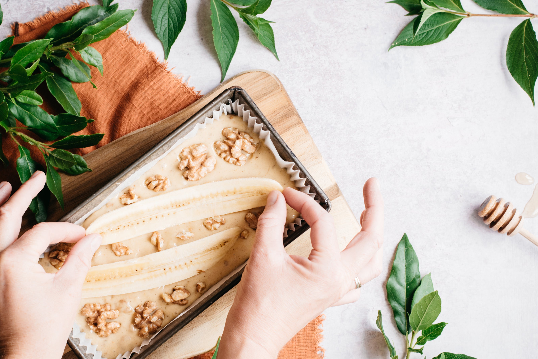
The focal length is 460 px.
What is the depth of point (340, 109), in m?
0.444
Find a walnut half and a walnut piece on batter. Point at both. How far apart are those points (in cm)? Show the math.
Walnut half: pixel (101, 318), depth: about 35.0 cm
Walnut piece on batter: pixel (235, 146), depth: about 36.2 cm
Difference across the image: about 16.8 cm
Depth difference = 36.2 - 35.0 = 1.2 cm
Straight-line distance = sqrt(difference across the image^2 + depth difference^2) = sqrt(16.8^2 + 1.2^2) = 16.8 cm
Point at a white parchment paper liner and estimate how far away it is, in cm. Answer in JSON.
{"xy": [143, 170], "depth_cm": 35.4}
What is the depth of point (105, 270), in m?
0.352
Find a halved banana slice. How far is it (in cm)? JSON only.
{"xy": [183, 207], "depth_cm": 36.2}
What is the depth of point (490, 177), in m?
0.467
